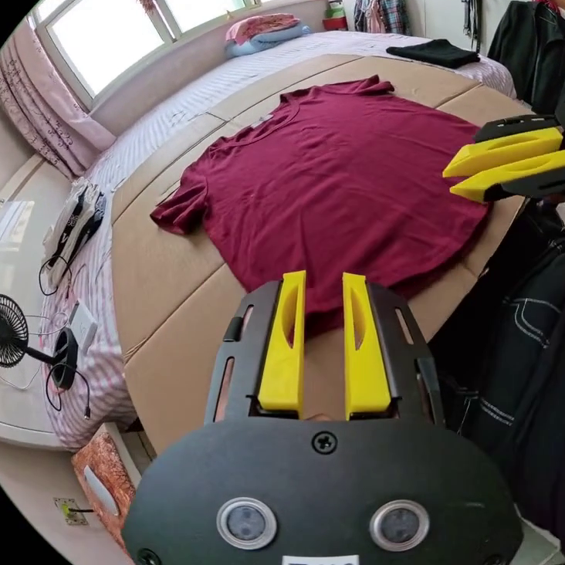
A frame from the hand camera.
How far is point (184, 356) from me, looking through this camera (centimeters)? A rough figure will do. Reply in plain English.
I'd say 29 centimetres.
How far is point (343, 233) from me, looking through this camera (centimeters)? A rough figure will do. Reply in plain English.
I'd say 26 centimetres.
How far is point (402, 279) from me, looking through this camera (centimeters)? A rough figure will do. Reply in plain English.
I'd say 21 centimetres.
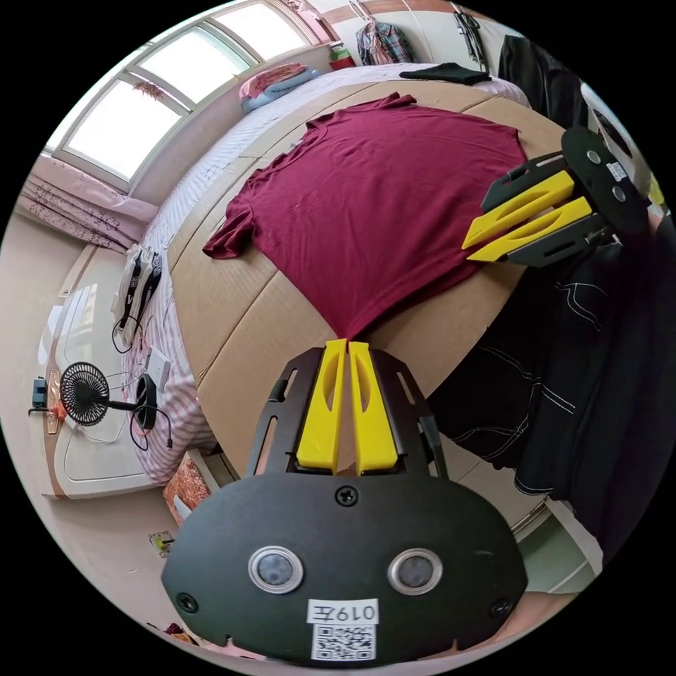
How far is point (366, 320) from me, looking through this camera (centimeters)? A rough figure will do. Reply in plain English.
I'd say 21 centimetres.
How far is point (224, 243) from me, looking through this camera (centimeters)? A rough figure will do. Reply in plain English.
I'd say 34 centimetres.
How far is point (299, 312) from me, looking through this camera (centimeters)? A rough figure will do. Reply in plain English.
I'd say 25 centimetres.
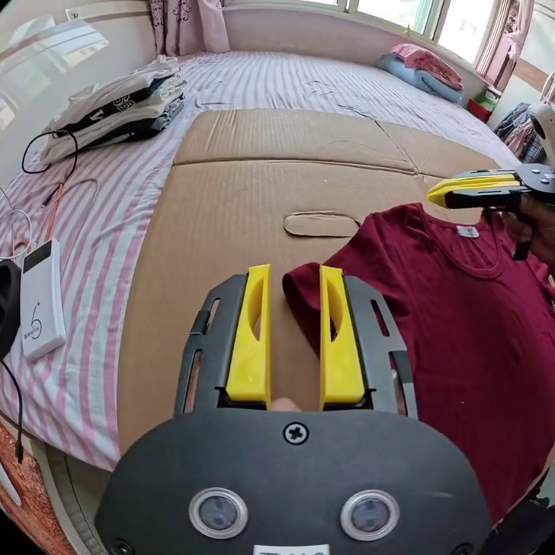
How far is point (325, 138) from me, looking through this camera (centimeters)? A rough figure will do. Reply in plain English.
I'd say 39 centimetres.
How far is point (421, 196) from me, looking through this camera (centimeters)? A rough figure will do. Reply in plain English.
I'd say 33 centimetres.
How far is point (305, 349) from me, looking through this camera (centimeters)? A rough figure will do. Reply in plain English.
I'd say 20 centimetres.
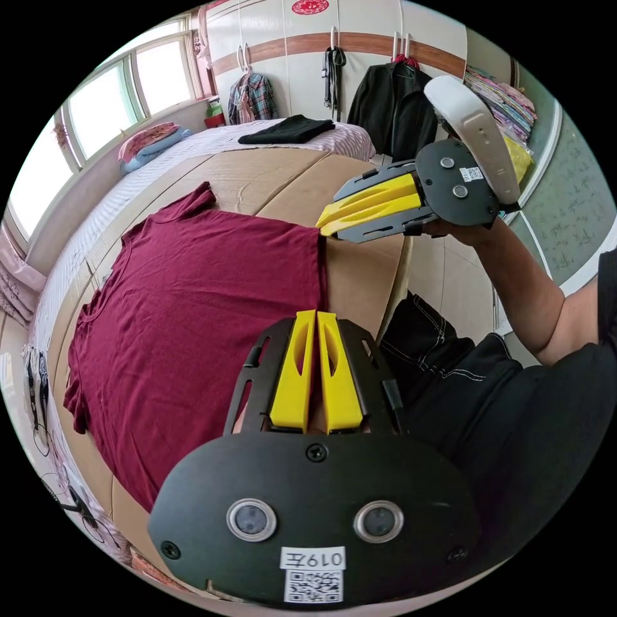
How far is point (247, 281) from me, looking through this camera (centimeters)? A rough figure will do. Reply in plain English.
I'd say 23 centimetres.
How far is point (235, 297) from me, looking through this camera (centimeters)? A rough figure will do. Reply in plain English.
I'd say 22 centimetres.
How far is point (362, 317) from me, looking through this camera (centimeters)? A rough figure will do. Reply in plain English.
I'd say 22 centimetres.
